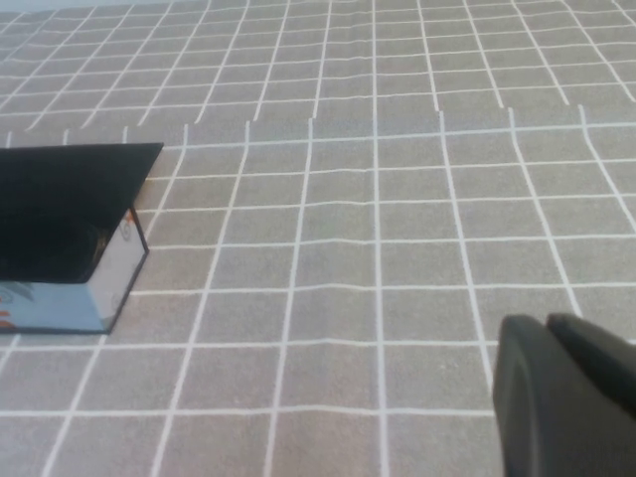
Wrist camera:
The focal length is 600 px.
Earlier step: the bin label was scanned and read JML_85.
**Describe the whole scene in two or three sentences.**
A grayish-brown surface marked with a grid of pale lines fills most of the view. A box-like object with a black top and light-colored sides sits at the left edge. A dark, blurry shape, probably part of the gripper, shows in the lower right corner.

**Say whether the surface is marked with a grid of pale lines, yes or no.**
Yes, it has a pale grid.

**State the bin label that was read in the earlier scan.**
The label was JML_85.

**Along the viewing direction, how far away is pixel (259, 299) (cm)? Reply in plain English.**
Roughly 32.5 centimetres.

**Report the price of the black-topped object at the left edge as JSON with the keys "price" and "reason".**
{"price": null, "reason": "The photo does not show what the object cost, so I can't tell."}

